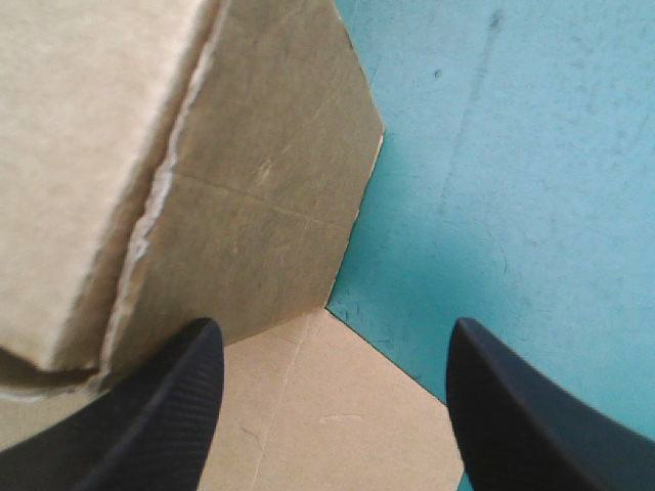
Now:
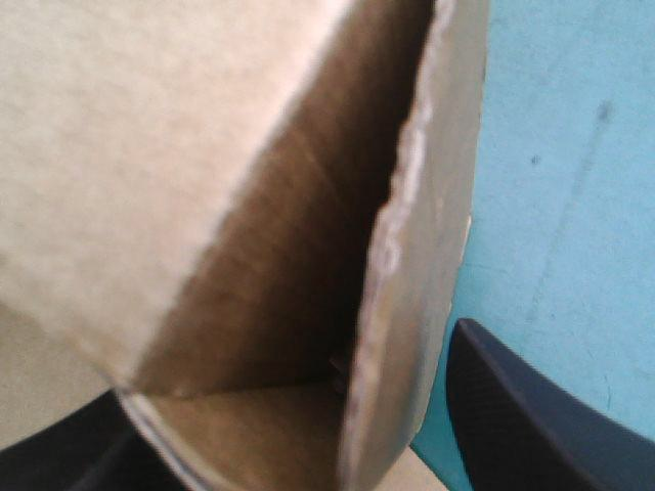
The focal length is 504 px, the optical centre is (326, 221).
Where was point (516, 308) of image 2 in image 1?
[429, 205]
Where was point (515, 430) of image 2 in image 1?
on the gripper
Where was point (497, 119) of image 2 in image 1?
[403, 37]
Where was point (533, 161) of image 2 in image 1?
[435, 74]
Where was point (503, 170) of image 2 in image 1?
[410, 85]
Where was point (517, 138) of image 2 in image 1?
[421, 54]
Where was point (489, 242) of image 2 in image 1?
[404, 152]
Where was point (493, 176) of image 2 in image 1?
[403, 92]
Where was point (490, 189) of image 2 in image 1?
[401, 105]
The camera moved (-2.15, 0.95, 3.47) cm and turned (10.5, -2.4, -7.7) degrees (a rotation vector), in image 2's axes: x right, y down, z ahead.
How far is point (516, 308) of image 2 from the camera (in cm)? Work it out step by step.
Same point in image 1: (429, 205)
Lens distortion: small
Without the rotation = (429, 205) rotated by (-10.5, 2.4, 7.7) degrees = (448, 314)
Disparity in x = 448 - 516 = -68 px
Pixels from centre = 448 - 326 = 122 px
Depth = (focal length * move right - pixels from centre * move ahead) / disparity = (504 * (-2.15) - 122 * 3.47) / (-68) = (-1083.6 - 423.34) / (-68) = -1506.94 / (-68) = 22.2 cm
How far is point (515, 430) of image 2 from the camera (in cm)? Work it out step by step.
Same point in image 1: it moves with the camera, so can't triangulate
Depth ≈ 8.3 cm
